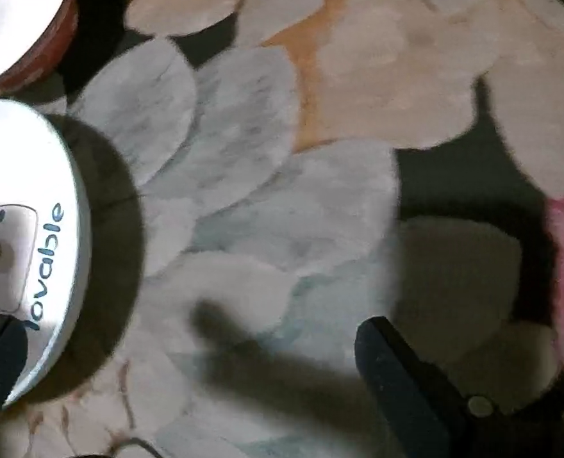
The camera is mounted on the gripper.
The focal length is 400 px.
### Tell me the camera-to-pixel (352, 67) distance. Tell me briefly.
Pixel (352, 67) sits about 194 millimeters away.

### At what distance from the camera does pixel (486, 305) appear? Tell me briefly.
It's about 165 millimeters away.

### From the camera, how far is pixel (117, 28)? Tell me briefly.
Maybe 217 millimeters.

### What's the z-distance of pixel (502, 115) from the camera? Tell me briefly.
180 millimeters or so.

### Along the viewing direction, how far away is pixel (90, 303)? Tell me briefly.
I'd say 183 millimeters.

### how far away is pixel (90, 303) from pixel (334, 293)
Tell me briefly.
Approximately 121 millimeters.

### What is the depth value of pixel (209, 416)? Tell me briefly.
Approximately 167 millimeters.

